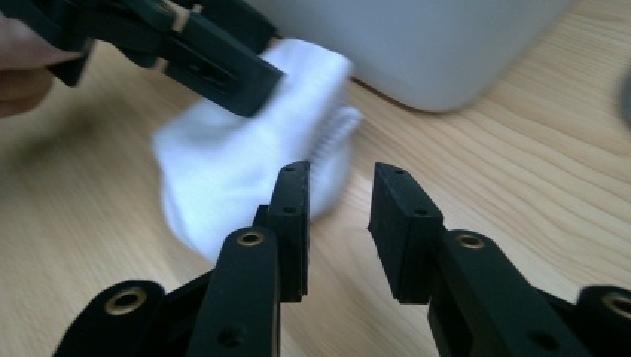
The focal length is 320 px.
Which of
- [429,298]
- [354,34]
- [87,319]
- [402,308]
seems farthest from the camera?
[354,34]

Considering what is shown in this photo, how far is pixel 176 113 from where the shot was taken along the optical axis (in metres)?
0.193

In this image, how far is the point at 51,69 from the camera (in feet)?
0.444

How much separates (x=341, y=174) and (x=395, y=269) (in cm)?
7.3

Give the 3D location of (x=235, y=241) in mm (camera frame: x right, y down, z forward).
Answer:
(-16, 13, 67)

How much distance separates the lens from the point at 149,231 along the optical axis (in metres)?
0.153

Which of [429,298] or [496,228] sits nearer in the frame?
[429,298]

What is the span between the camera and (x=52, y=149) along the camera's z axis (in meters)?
0.186

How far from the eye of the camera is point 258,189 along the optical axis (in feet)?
0.356

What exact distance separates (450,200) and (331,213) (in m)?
0.055

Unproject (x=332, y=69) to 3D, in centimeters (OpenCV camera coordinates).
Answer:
(0.7, -4.5, 13.4)

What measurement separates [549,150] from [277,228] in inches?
5.98

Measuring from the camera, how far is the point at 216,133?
0.419 ft

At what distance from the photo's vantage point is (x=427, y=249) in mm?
75

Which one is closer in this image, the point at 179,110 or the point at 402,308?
the point at 402,308

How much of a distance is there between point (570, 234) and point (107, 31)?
19.3 cm

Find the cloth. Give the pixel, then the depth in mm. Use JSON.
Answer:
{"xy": [229, 159], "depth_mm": 117}

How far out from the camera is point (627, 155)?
15.3 cm
